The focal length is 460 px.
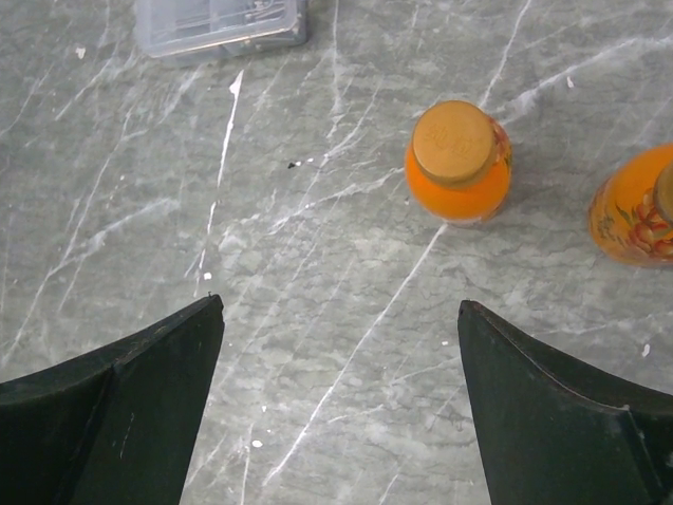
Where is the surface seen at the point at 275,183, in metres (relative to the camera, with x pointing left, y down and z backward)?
(0.050, -0.056, -0.377)

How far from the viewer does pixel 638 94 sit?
0.296m

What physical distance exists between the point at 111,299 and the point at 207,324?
13.08 inches

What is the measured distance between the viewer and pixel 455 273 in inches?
12.93

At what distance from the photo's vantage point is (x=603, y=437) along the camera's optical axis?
59 millimetres

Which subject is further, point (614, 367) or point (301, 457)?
point (301, 457)

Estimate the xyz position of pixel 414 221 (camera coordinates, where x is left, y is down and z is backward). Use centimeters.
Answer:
(-5.8, -2.3, -34.0)

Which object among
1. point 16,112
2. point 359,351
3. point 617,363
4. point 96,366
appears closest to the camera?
point 96,366

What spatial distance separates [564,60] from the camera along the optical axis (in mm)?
312

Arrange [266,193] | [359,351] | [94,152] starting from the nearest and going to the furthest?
[359,351] < [266,193] < [94,152]

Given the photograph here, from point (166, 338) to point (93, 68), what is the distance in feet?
1.418

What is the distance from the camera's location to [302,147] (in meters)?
0.371

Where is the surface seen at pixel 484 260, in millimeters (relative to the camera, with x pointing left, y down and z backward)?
(-105, 6, -322)

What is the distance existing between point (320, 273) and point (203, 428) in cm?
16.6

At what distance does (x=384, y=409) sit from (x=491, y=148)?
21.3cm

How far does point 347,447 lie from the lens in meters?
0.348

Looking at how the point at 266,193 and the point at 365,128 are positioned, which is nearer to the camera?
the point at 365,128

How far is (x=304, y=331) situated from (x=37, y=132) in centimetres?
33.9

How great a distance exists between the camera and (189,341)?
0.399 ft

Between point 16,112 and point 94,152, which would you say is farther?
point 16,112

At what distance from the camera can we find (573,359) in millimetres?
92

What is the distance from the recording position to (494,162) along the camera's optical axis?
23.1 centimetres
